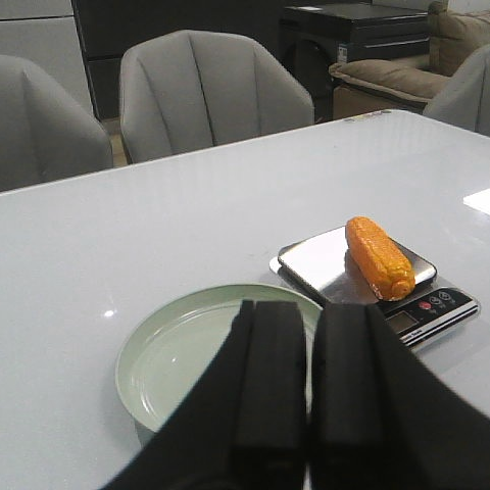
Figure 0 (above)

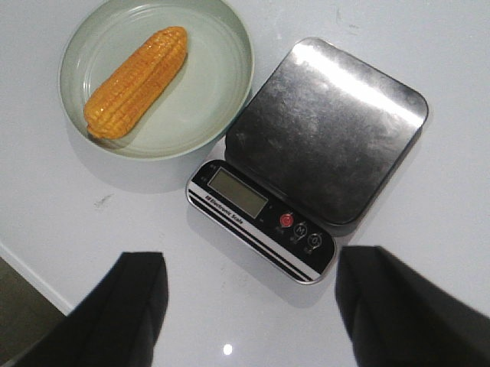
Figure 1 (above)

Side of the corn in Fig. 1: left.
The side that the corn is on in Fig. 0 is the right.
